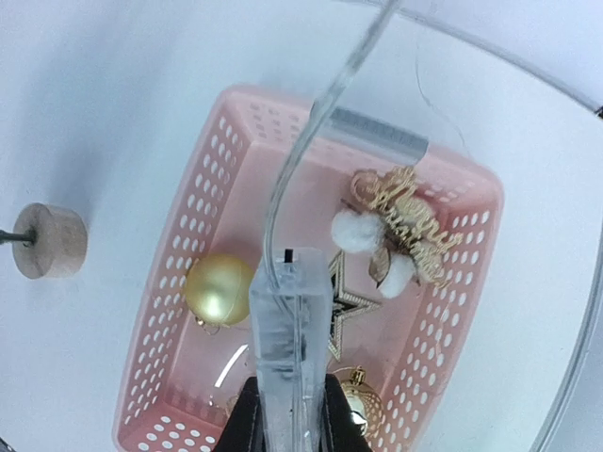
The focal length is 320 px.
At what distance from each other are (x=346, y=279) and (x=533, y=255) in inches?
7.78

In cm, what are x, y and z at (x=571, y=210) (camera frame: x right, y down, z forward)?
(30.4, -1.8, 26.6)

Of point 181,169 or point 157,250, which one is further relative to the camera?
point 181,169

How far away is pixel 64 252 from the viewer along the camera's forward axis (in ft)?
0.831

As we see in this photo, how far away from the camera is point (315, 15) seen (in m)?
0.299

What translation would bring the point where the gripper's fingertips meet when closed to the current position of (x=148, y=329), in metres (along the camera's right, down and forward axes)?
(-0.102, 0.020, 0.110)

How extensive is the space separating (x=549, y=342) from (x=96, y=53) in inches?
24.35

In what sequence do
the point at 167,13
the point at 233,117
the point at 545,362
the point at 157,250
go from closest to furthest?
the point at 157,250 → the point at 233,117 → the point at 545,362 → the point at 167,13

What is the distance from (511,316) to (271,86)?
1.066 ft

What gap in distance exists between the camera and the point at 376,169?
0.820 feet

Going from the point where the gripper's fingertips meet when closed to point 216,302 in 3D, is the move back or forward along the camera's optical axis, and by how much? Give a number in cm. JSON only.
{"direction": "forward", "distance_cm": 13.2}

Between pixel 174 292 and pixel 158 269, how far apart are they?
1.57 inches

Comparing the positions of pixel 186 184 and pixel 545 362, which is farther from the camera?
pixel 545 362

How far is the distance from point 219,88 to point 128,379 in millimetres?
268

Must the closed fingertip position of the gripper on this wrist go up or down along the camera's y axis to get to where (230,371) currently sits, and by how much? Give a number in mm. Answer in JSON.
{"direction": "down", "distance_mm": 77}

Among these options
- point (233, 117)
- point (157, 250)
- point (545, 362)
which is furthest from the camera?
point (545, 362)

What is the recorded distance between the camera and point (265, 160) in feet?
0.929

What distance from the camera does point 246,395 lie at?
0.080m

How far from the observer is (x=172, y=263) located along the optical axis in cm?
21.5

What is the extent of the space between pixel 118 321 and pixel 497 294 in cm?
36.8

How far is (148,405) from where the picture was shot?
234 mm

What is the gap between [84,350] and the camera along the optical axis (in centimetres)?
27.6

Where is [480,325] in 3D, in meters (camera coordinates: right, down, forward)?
(0.174, 0.093, 0.262)

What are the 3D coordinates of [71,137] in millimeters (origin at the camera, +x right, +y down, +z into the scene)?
(-256, -102, 300)

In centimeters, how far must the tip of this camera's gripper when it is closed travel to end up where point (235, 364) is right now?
19.4

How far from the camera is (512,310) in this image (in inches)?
10.28

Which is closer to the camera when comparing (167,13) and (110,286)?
(110,286)
